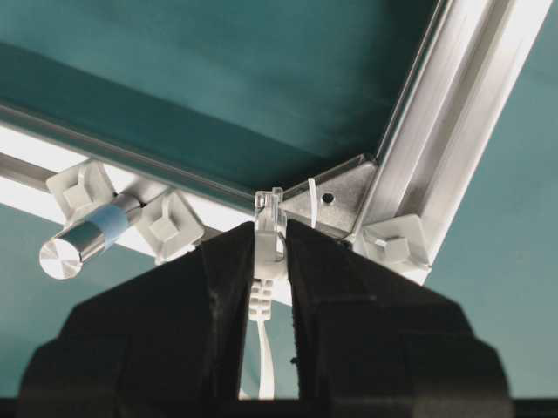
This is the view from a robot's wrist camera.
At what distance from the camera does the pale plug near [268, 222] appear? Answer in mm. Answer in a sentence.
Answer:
From where the picture was taken, the pale plug near [268, 222] is about 159 millimetres away.
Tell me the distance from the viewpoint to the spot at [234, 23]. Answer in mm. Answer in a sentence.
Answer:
The spot at [234, 23] is at a depth of 213 millimetres.
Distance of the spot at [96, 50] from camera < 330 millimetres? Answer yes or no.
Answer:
Yes
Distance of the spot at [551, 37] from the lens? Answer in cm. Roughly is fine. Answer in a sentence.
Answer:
Relative to the camera, the spot at [551, 37] sits at a depth of 20 centimetres.
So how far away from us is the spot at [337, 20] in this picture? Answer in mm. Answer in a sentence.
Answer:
The camera is separated from the spot at [337, 20] by 209 millimetres.
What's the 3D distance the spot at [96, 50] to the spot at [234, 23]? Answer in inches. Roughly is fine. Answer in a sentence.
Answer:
The Euclidean distance from the spot at [96, 50] to the spot at [234, 23] measures 2 inches.
